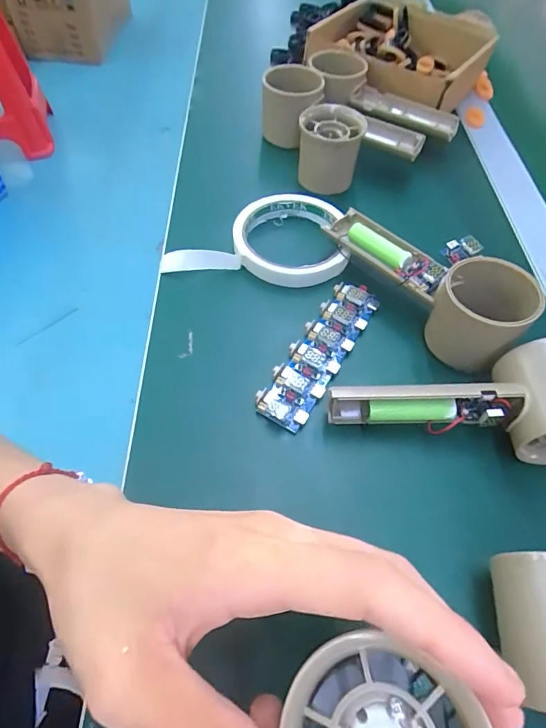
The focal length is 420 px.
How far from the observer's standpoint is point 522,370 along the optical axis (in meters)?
0.243

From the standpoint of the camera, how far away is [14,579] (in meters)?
0.348

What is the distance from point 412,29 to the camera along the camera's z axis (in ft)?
1.593

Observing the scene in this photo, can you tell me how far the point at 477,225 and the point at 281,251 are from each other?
0.221 m

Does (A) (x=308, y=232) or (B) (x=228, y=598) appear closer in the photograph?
(B) (x=228, y=598)

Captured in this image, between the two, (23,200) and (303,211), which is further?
(23,200)

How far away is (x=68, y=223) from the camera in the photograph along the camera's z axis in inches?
53.56

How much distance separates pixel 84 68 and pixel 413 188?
1748 mm

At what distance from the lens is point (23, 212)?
132.3cm

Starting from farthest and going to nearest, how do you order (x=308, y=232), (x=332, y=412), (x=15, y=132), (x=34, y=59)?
(x=34, y=59)
(x=15, y=132)
(x=308, y=232)
(x=332, y=412)

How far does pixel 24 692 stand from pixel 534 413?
15.07 inches

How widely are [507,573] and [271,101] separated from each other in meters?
0.404

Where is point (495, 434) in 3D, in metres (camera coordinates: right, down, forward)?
(0.134, 0.042, 0.254)

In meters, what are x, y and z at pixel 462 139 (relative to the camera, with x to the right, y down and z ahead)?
(0.182, -0.216, 0.406)

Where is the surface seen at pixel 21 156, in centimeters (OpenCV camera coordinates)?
(-78.6, -64.9, 131.9)

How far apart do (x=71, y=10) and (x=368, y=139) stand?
174.1 cm

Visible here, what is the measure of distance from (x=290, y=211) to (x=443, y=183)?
0.567 feet

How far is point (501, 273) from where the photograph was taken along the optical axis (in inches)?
10.52

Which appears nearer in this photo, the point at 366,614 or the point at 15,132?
the point at 366,614

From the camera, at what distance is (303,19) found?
0.565 metres

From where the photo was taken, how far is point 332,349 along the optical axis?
0.289m

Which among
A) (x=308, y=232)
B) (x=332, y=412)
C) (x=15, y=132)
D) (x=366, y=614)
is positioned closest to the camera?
(x=366, y=614)

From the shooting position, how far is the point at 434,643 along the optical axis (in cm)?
11.2
